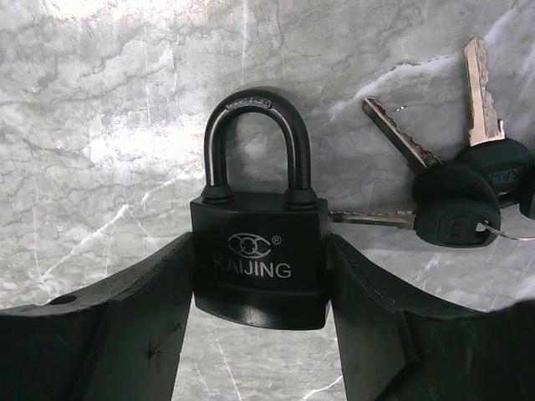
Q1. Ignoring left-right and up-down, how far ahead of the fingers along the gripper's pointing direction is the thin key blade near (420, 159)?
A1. 8mm.

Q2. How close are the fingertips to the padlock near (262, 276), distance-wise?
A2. 26mm.

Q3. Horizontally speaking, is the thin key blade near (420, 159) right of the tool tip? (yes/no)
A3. Yes.

